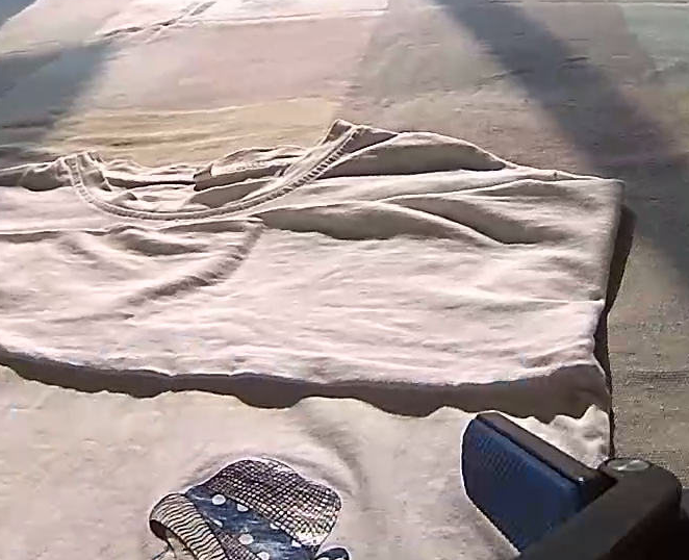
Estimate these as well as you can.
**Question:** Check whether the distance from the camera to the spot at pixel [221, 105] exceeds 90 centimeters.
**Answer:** no

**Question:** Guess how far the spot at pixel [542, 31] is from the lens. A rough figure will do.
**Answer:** 66 centimeters

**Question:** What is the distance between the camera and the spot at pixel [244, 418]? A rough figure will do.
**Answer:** 30 centimeters

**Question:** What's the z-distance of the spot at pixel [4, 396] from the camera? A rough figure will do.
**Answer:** 32 centimeters

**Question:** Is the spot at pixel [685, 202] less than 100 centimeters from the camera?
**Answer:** yes

